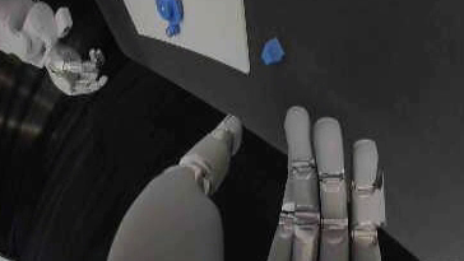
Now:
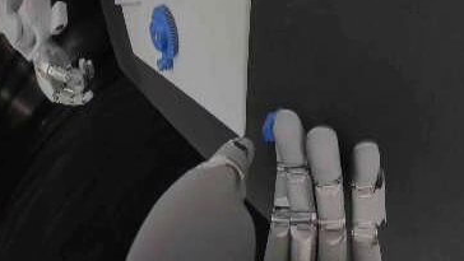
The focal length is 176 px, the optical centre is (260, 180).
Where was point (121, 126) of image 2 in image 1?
[133, 108]
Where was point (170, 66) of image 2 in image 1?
[177, 31]
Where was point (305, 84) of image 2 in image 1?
[290, 15]
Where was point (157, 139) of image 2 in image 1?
[169, 110]
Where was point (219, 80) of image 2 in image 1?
[223, 30]
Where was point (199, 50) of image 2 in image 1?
[203, 10]
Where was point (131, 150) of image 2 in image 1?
[146, 127]
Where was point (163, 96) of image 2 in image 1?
[173, 63]
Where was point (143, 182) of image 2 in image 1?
[161, 152]
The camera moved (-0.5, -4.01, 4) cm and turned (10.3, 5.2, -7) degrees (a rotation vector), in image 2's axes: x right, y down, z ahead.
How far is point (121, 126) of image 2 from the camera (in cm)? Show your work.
Match in image 1: (133, 108)
Lens distortion: too large to triangulate
Estimated depth ≈ 80.2 cm
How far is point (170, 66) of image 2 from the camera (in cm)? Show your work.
Match in image 1: (177, 31)
Lens distortion: too large to triangulate
Estimated depth ≈ 22.7 cm
